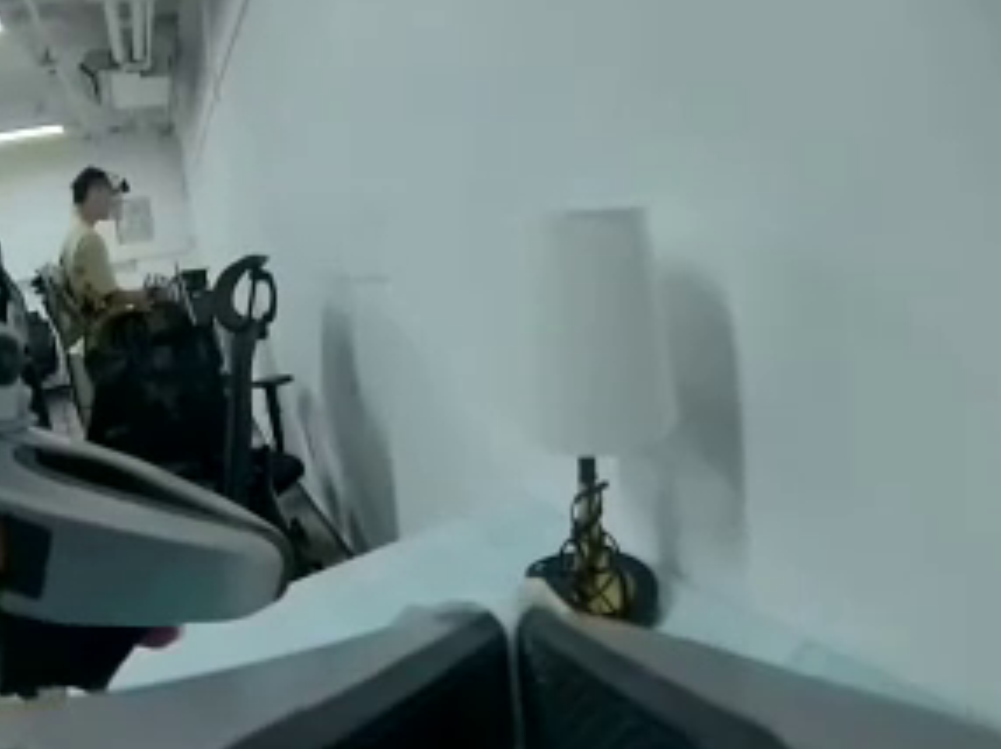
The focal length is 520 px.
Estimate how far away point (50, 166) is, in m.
3.959
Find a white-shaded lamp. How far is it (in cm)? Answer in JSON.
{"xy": [600, 376], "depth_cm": 37.4}
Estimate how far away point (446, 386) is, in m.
0.885
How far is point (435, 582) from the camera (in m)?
0.567
